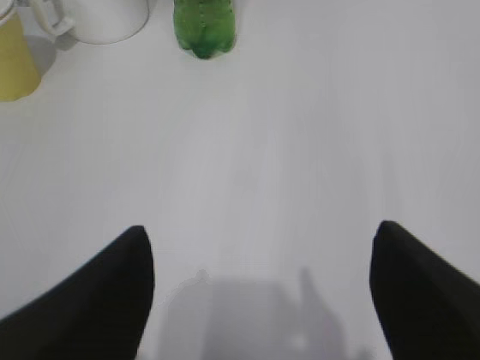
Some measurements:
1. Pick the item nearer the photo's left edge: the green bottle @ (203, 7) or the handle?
the handle
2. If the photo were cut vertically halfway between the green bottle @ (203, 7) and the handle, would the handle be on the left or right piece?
left
